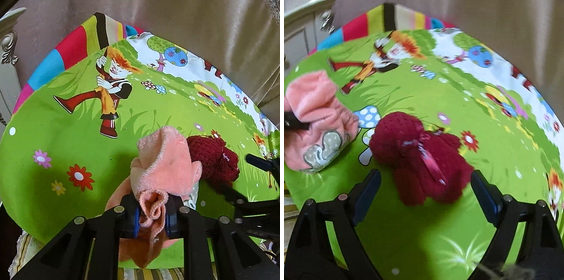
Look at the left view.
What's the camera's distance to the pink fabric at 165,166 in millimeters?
94 mm or so.
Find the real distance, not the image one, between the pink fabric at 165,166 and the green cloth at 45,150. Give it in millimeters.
The distance is about 131 mm.
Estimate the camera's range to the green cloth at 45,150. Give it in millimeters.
Maybe 123 mm.
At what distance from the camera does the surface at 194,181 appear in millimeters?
It's roughly 108 mm from the lens.
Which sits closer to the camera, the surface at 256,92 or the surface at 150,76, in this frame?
The surface at 150,76 is closest.
